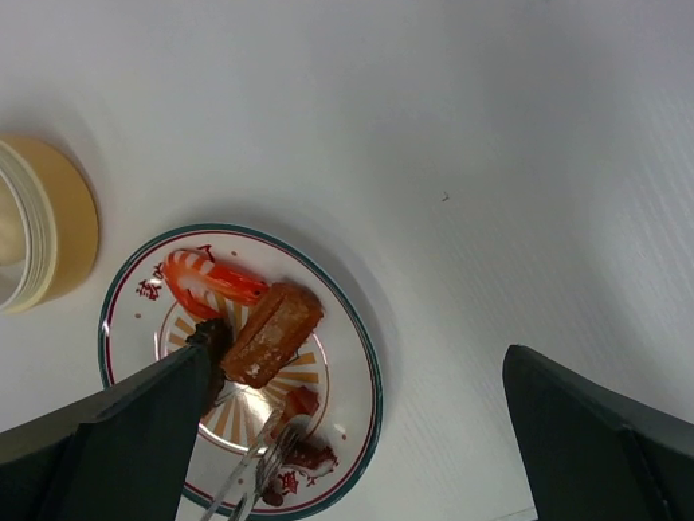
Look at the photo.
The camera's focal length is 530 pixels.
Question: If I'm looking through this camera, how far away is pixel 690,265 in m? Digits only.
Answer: 0.257

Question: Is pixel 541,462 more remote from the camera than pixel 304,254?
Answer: No.

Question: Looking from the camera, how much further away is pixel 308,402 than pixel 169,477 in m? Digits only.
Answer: 0.215

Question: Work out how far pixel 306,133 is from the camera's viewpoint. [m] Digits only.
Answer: 0.309

